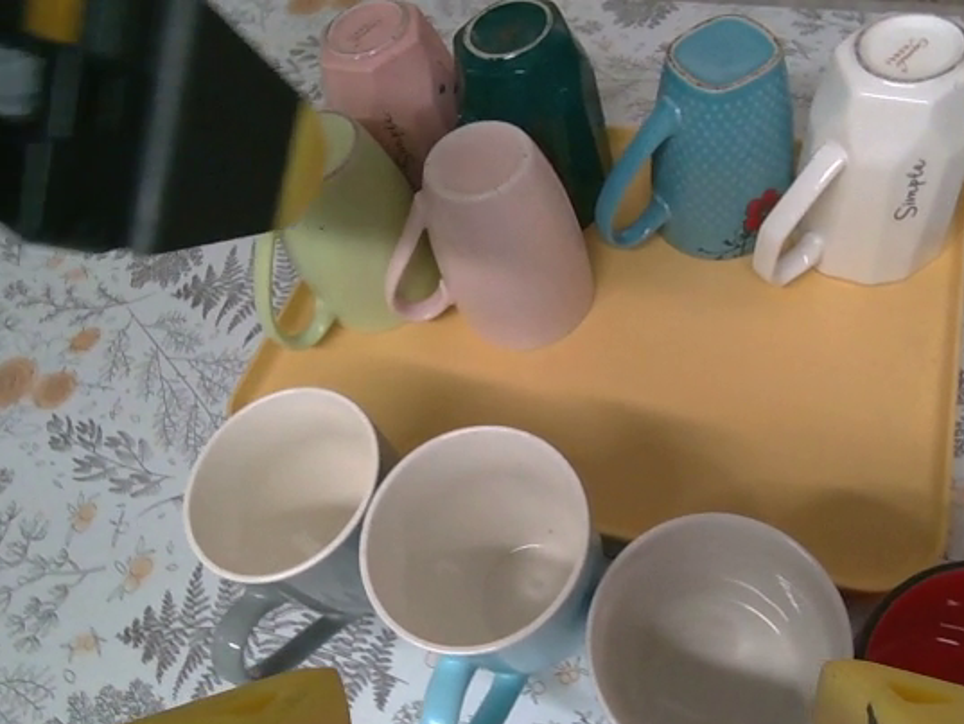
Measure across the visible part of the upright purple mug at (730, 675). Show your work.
Actual span ≈ 8.2 cm
Edges: (608, 711), (851, 641)
Span in the image = √((851 - 608)² + (711 - 641)²) = 253 px
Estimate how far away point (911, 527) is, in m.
0.32
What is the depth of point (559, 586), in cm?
32.8
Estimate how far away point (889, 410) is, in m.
0.34
